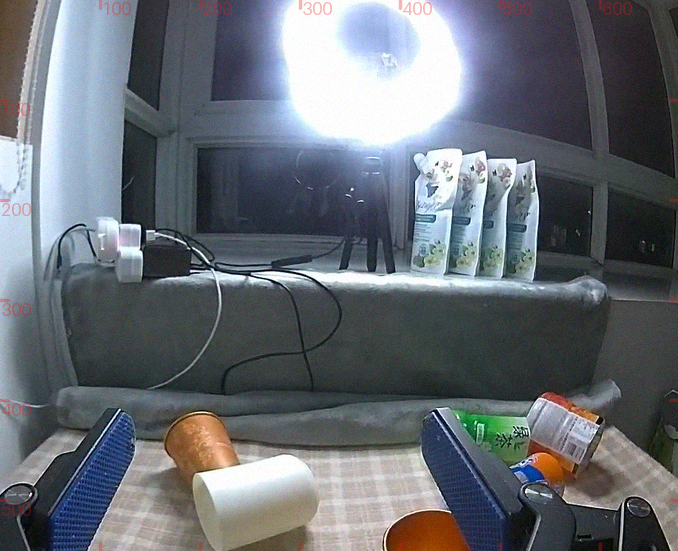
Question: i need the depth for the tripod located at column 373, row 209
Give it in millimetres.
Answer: 563

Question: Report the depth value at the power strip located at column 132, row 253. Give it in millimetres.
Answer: 442

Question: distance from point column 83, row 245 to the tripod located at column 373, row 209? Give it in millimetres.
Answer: 476

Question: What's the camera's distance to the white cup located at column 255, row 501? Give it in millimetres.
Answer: 271

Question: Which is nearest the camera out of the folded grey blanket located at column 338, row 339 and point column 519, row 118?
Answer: folded grey blanket located at column 338, row 339

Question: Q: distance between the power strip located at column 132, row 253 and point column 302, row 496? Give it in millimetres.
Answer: 346

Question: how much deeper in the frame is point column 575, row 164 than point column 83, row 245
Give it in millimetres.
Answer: 759

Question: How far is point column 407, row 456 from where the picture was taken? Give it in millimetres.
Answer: 447

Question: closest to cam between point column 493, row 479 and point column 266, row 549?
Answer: point column 493, row 479

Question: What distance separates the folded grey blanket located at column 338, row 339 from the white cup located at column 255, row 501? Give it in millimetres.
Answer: 252

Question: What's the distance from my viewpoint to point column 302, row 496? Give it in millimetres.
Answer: 295

